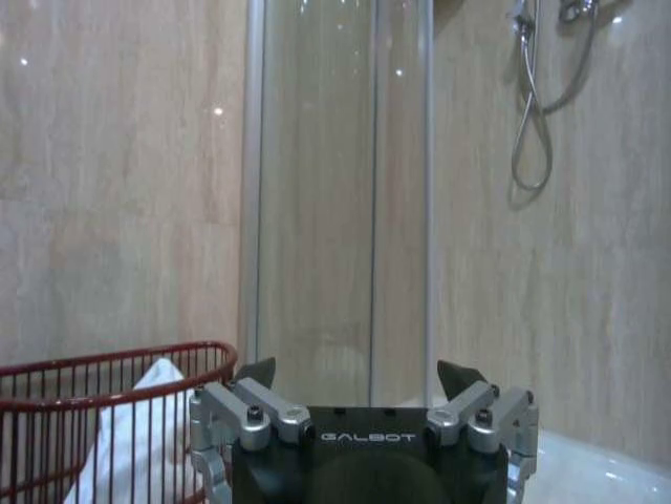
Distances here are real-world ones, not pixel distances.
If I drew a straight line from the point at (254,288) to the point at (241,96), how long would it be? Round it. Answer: 26 cm.
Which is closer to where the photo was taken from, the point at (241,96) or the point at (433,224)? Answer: The point at (241,96).
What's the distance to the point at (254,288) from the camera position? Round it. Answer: 60 cm.
